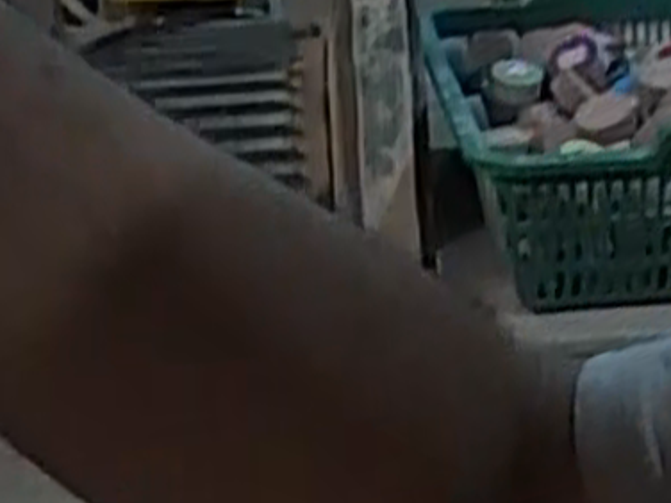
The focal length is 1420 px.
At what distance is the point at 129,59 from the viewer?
0.747m

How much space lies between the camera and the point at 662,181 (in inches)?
22.89

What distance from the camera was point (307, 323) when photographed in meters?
0.298

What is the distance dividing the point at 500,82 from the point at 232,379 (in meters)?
0.473

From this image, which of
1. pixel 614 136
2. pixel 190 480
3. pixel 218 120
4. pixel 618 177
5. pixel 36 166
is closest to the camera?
pixel 36 166

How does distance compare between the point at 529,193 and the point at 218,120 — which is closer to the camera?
the point at 529,193

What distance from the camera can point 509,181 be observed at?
57.9 centimetres

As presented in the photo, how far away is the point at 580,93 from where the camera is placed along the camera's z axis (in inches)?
27.76

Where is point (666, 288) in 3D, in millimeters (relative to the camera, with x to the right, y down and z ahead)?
(144, 16, 609)

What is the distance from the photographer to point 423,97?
2.231 ft

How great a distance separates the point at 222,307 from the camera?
0.281 m

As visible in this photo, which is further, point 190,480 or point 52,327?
point 190,480

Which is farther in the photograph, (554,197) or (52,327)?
(554,197)

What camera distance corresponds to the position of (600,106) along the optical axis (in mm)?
692

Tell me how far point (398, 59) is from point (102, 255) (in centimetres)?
43.4

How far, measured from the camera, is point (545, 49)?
0.749 metres

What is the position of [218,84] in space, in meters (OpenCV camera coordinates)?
(-0.063, -0.090, 0.770)

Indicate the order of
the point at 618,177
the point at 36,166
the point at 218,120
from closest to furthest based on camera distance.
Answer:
1. the point at 36,166
2. the point at 618,177
3. the point at 218,120

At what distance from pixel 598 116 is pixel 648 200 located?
0.110 meters

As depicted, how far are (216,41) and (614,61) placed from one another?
0.737ft

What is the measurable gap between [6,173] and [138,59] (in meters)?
0.517

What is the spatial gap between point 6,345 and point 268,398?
0.059 meters

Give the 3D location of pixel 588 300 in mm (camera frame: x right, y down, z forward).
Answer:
(110, 21, 611)
